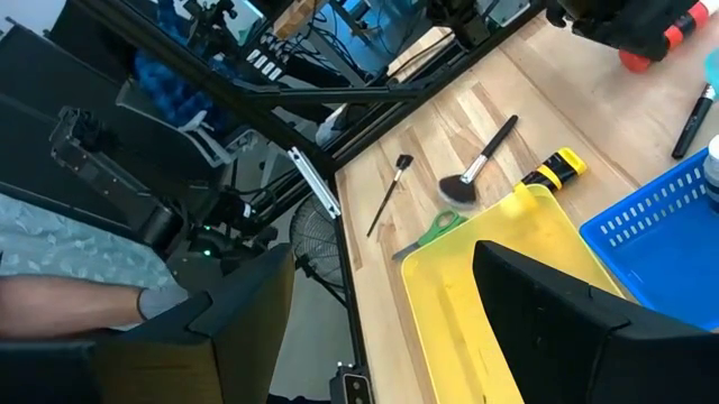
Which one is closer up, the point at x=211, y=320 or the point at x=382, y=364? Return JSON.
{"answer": "point at x=211, y=320"}
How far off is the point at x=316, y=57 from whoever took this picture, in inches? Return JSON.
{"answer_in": 72.1}
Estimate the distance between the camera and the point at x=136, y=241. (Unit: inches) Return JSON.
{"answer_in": 100.3}
